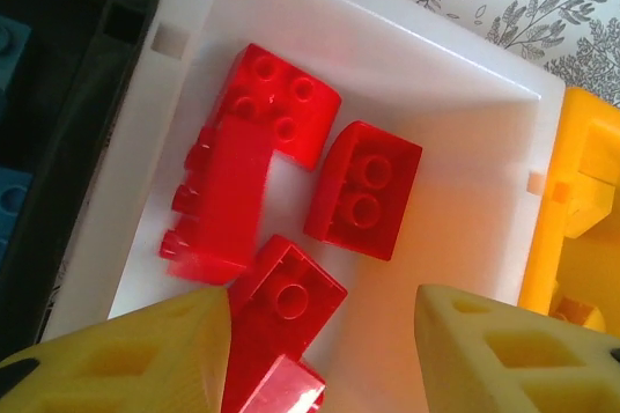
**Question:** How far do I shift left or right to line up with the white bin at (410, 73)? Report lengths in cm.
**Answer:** 2.9 centimeters to the right

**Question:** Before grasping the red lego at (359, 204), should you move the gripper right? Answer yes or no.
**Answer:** yes

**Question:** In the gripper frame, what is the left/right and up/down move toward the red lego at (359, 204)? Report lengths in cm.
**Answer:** 1.5 centimeters to the right and 2.7 centimeters down

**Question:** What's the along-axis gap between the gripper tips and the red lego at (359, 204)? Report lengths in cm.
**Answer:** 7.8 centimeters

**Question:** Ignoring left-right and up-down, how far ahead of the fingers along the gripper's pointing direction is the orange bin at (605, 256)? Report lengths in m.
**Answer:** 0.108 meters

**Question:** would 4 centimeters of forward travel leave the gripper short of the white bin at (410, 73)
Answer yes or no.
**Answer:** yes

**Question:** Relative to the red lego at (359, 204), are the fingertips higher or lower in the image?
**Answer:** lower

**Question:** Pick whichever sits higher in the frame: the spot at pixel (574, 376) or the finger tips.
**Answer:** the finger tips

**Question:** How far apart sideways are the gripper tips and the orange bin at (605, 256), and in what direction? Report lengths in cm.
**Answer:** 14.4 centimeters to the right

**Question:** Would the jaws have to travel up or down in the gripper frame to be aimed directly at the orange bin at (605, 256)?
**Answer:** down

